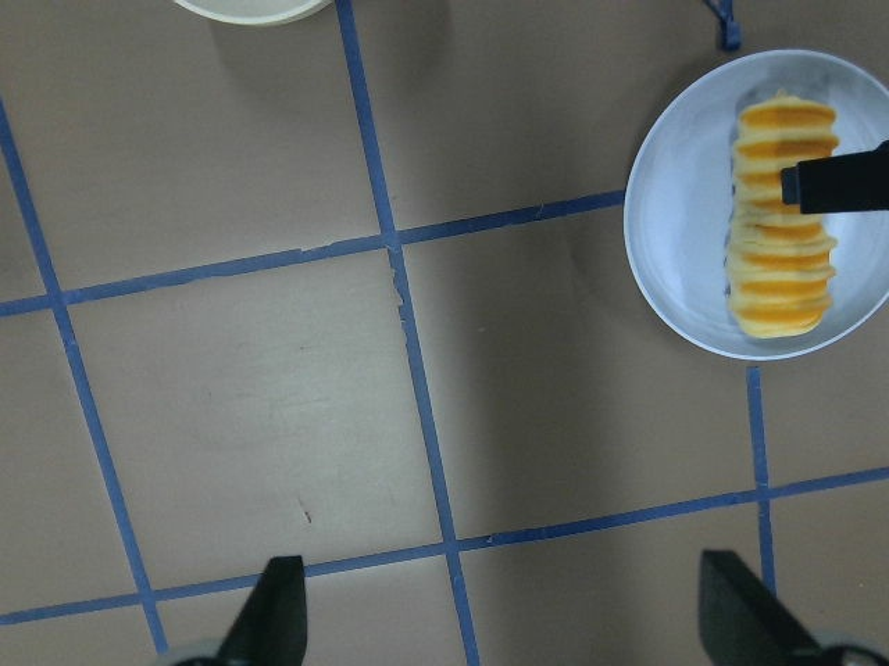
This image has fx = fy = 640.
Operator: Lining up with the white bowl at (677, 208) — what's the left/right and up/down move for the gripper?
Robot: right by 5.6 inches; up by 4.4 inches
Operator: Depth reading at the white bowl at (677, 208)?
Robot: 17.4 inches
